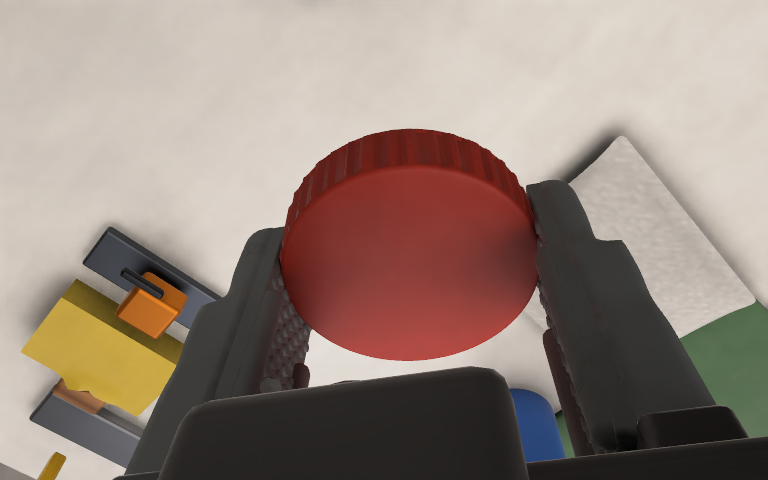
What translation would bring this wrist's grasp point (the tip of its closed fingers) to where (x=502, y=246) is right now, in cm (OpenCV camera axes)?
(1.9, -0.1, -2.2)

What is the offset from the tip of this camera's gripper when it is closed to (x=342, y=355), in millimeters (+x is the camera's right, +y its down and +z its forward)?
(-50, 114, 462)

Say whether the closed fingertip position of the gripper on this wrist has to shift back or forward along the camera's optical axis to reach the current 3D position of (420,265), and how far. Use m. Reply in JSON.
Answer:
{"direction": "back", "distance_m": 0.019}

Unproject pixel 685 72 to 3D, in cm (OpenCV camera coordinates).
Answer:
(22.7, -12.6, 46.1)

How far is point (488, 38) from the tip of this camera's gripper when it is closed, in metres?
0.338

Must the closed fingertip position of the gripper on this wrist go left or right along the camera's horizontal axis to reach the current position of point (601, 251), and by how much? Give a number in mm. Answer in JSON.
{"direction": "right", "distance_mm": 34}

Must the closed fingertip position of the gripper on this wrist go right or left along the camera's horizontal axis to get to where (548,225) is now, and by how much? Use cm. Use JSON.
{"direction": "right", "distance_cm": 2.7}

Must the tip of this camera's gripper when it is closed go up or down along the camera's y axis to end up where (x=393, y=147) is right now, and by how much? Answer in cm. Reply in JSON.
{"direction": "up", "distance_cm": 2.2}

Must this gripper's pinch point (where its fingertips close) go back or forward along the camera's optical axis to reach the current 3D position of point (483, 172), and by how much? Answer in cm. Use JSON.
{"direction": "back", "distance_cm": 3.1}

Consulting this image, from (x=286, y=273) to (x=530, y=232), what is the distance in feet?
0.182

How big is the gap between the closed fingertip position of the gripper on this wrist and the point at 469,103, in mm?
344

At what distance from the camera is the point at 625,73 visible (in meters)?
0.463

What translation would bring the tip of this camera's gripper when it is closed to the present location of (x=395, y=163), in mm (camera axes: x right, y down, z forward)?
(-5, -18, -34)

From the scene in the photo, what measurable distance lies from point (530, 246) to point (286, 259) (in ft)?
0.179

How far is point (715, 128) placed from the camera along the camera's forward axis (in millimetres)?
483

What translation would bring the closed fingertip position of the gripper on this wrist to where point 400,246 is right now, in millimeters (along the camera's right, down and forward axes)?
(-4, -1, -22)

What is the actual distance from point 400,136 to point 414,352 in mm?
57

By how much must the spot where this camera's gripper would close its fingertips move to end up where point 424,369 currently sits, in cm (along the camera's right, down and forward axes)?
(3.4, 13.0, 46.9)

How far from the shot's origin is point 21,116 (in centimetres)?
49.5

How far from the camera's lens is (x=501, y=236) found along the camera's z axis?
0.134m
